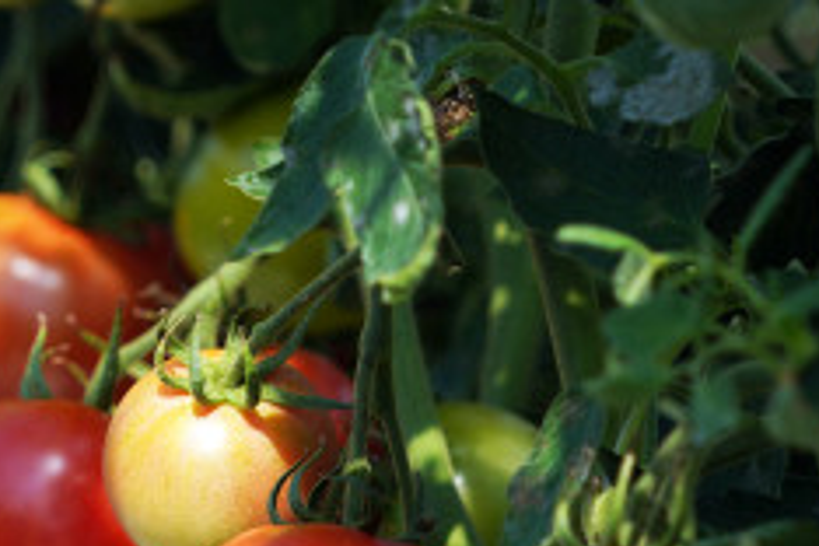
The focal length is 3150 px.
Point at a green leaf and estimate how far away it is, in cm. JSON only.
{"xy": [358, 162], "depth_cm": 63.0}
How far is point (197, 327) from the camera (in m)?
0.709
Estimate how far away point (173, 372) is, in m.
0.717
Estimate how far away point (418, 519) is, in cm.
68.2
